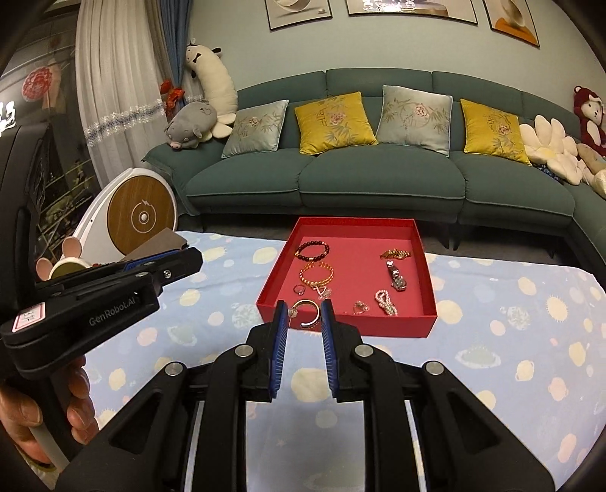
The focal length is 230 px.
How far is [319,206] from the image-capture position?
0.998 m

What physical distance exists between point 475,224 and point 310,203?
0.755m

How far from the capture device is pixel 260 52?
51.58 inches

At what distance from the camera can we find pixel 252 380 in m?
0.064

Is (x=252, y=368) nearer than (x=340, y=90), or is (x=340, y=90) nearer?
(x=252, y=368)

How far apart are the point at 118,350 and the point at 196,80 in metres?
2.126

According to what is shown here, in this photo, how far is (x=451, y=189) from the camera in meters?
0.752

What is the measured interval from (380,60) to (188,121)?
4.237 ft

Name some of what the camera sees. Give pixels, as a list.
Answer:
- smooth gold hoop earring [308,313]

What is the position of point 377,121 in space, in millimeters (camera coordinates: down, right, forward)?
(-705, 419, 1146)

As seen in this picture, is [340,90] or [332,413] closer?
[332,413]

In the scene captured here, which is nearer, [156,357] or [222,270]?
[156,357]

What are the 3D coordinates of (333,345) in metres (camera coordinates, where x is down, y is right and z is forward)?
(0.038, 0.011, 0.083)

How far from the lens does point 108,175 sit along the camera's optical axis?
3.459 feet

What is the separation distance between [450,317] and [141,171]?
4.461 feet

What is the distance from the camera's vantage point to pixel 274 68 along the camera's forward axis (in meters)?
1.368

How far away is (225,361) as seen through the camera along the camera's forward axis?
6.7 cm

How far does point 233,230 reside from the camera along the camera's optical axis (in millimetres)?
1397
